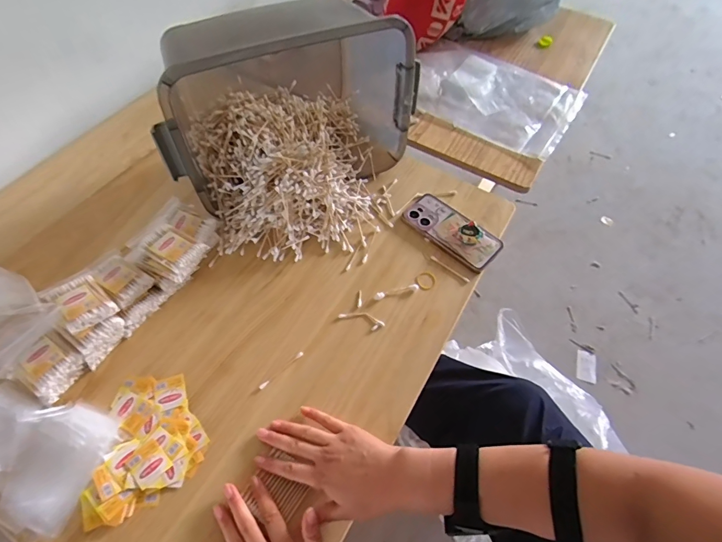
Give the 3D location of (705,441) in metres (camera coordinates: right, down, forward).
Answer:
(0.903, 0.448, 1.062)

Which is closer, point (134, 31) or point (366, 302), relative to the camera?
point (366, 302)

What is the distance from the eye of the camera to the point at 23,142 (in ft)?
2.266

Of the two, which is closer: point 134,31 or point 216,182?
point 216,182

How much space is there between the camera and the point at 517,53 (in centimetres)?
103.5

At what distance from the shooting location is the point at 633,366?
1.183 meters

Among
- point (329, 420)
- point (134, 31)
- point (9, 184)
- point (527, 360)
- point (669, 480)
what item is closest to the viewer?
point (669, 480)

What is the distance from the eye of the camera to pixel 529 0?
1.045 meters

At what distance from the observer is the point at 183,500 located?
1.473 ft

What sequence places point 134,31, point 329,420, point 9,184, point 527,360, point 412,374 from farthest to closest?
1. point 527,360
2. point 134,31
3. point 9,184
4. point 412,374
5. point 329,420

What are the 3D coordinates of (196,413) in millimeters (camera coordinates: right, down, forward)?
(-212, 183, 499)

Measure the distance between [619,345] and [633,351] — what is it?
4.7 centimetres

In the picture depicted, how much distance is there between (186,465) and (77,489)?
0.386ft

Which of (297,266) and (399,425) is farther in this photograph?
(297,266)

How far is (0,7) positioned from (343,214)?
24.34 inches

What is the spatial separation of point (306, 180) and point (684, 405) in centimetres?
121.6

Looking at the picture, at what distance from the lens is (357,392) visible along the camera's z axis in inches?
20.77

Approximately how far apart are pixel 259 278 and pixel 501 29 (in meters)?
0.974

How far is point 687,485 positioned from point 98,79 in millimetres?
1016

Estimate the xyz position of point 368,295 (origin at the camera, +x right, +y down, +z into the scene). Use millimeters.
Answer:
(10, 38, 601)

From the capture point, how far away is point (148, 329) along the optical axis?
561 millimetres

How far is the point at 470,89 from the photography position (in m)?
0.919

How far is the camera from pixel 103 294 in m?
0.517
